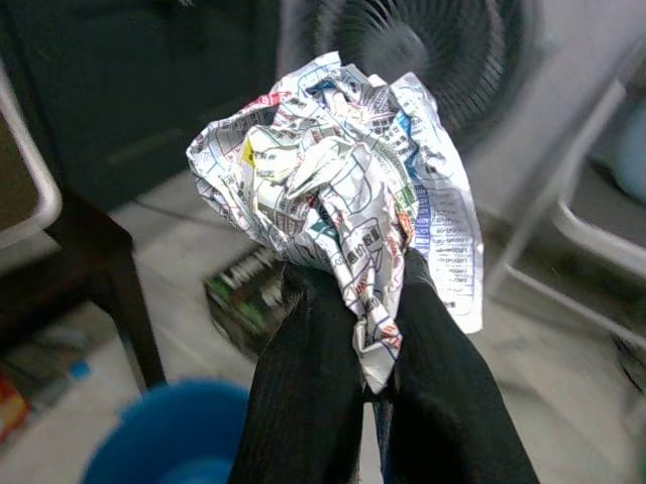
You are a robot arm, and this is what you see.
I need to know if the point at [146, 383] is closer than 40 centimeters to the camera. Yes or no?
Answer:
No
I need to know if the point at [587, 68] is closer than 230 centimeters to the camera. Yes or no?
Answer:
Yes
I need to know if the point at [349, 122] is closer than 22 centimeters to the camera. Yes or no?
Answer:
Yes
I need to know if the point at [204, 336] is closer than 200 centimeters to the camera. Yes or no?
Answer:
Yes
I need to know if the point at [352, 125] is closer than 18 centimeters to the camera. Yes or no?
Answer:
Yes
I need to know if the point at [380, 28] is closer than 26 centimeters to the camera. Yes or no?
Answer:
No
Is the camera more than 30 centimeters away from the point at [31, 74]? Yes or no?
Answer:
Yes
